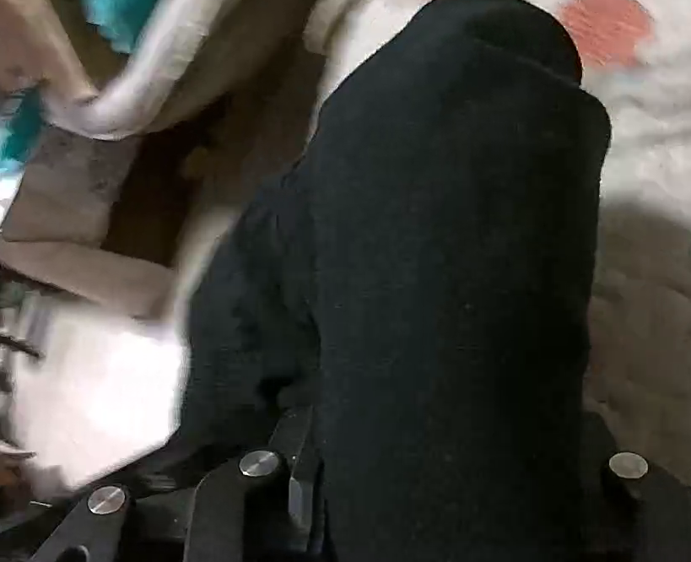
(1) Where in the image do you see the pants, and how far from the camera (in metres)?
Solution: (461, 197), 0.094 m
